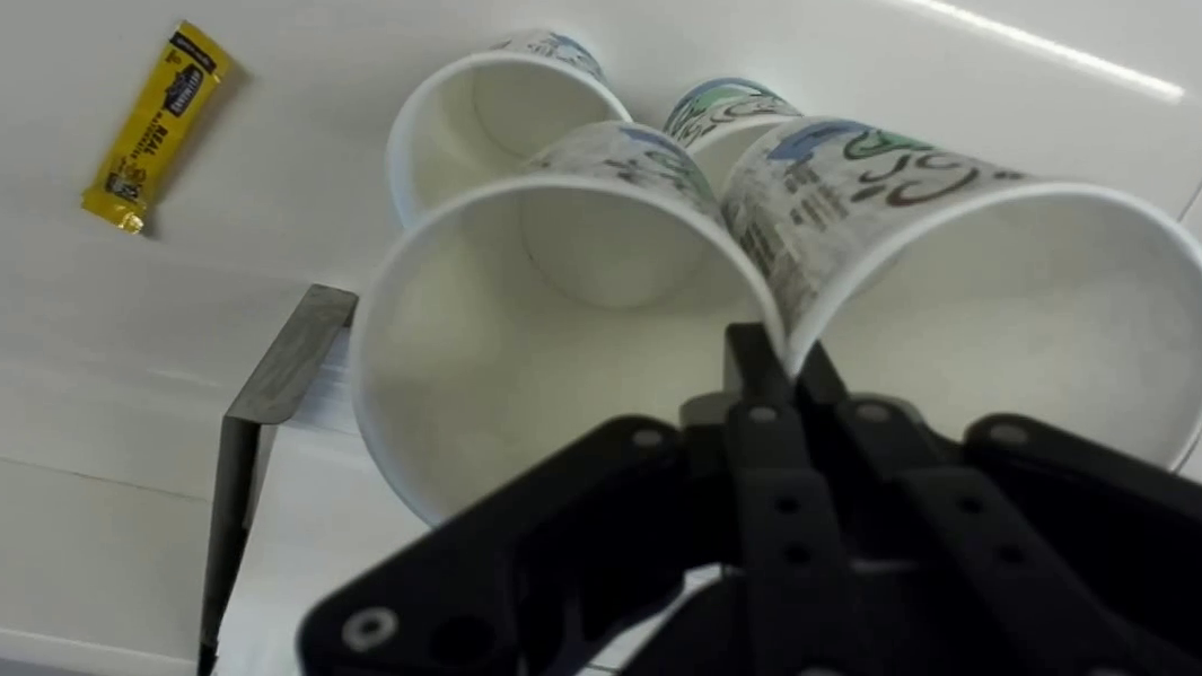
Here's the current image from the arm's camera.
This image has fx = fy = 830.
A grasp on the mayonnaise packet near (192,68) requires a jaw opening of about 1.0 inches.
From where the picture was taken, the mayonnaise packet near (192,68) is about 14.3 inches away.
